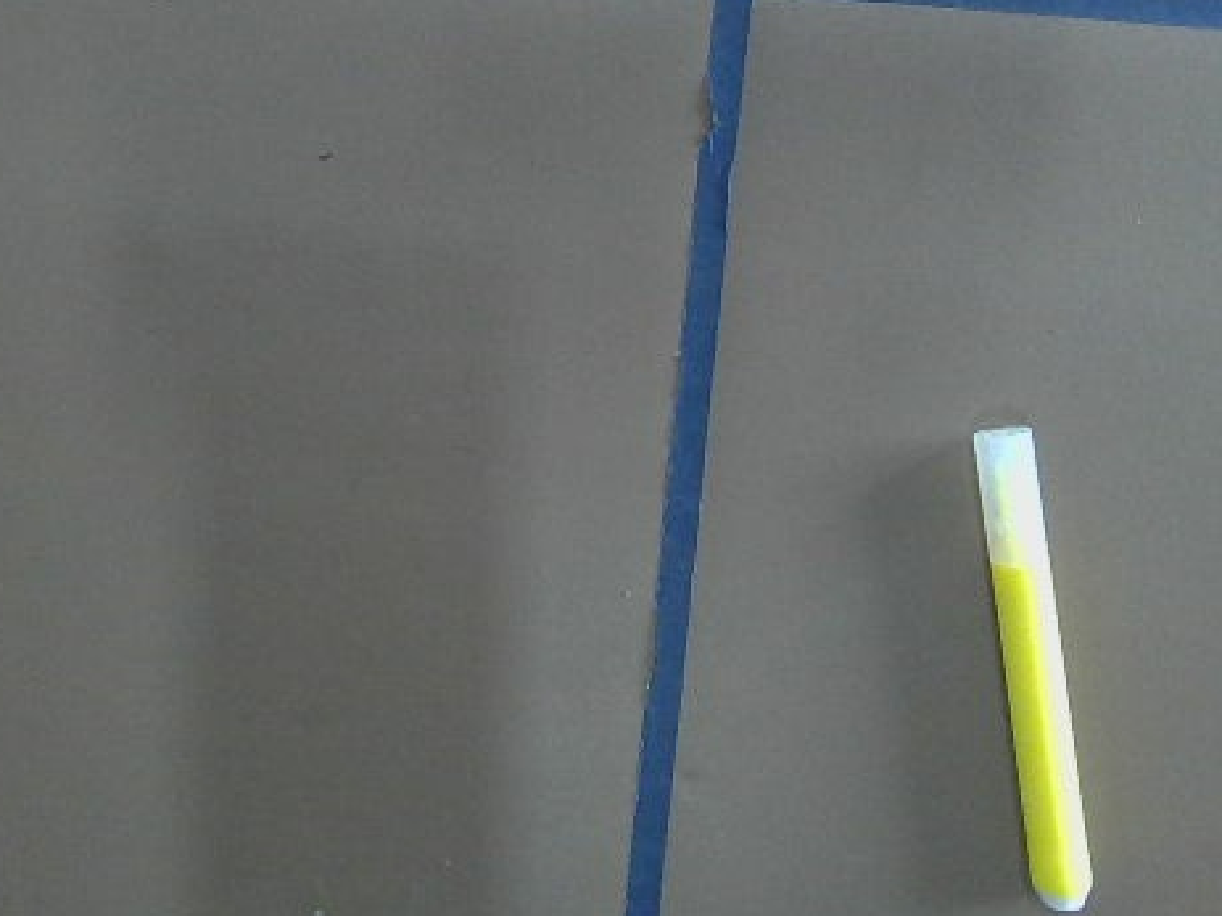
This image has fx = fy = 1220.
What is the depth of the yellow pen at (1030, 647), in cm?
33.5
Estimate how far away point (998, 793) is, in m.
0.342
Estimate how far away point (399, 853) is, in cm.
35.1
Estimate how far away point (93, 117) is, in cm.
34.5
